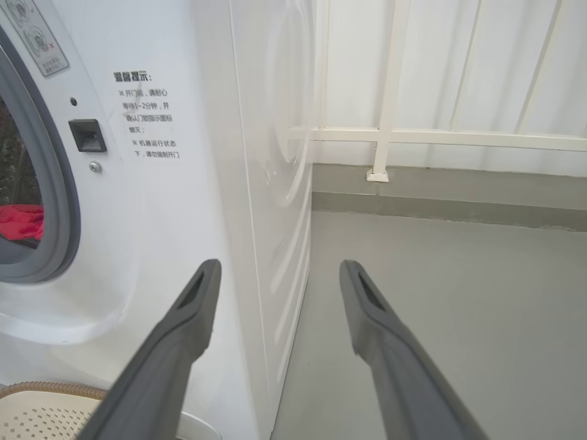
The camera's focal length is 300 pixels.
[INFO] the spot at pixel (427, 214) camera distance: 103 cm
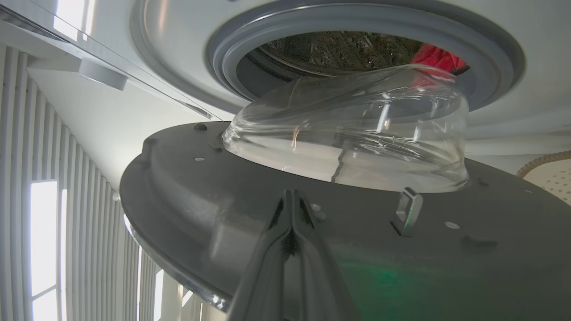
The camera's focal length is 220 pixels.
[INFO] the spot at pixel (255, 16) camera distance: 13 cm
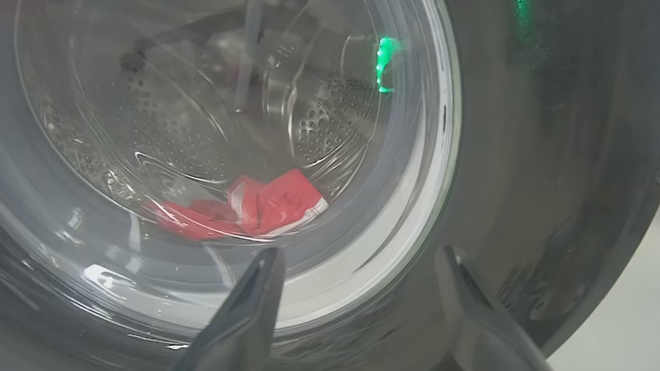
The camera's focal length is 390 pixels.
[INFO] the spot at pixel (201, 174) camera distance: 38 cm
